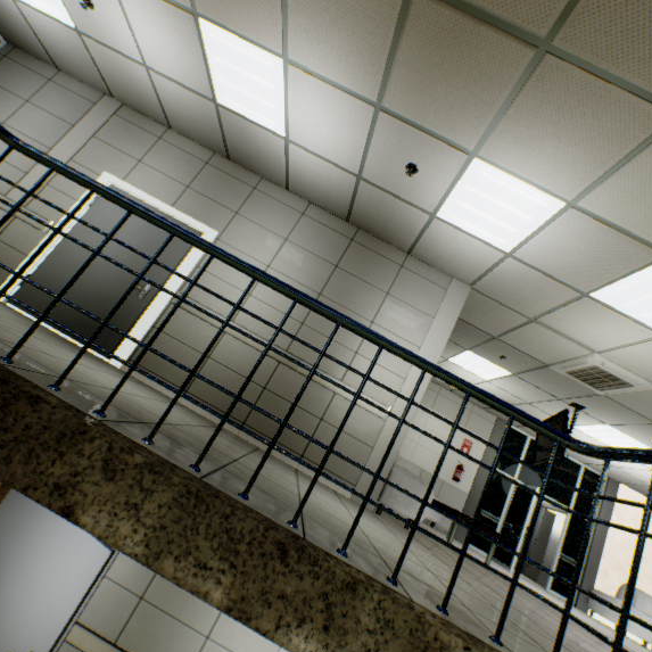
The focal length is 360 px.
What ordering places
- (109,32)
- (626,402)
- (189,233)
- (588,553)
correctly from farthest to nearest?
(588,553)
(626,402)
(109,32)
(189,233)

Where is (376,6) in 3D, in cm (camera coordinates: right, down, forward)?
(37, -238, 272)

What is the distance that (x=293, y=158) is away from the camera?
185 inches

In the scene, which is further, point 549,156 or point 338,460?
point 338,460

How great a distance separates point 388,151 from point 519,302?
2.74 metres

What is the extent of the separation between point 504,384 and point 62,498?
7937mm

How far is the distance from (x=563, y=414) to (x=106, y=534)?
275 inches

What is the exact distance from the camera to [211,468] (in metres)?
1.83

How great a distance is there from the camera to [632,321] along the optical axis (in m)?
4.24

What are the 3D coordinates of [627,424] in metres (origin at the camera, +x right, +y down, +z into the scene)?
(5.47, 1.80, 6.54)

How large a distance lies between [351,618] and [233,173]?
18.0 feet

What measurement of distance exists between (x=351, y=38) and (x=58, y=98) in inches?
196

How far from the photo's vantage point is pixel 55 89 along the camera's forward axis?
554cm

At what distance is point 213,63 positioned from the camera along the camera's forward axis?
398 cm

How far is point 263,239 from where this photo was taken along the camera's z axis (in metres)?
5.17

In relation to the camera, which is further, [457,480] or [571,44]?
[457,480]

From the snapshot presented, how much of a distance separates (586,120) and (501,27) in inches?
36.0

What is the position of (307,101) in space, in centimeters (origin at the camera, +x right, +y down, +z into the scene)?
(-19, -233, 380)

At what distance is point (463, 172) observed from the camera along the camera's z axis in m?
3.62

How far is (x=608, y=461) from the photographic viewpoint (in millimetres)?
1669

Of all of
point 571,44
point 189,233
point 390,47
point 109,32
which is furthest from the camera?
point 109,32

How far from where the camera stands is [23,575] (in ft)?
11.8

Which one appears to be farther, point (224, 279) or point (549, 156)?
point (224, 279)
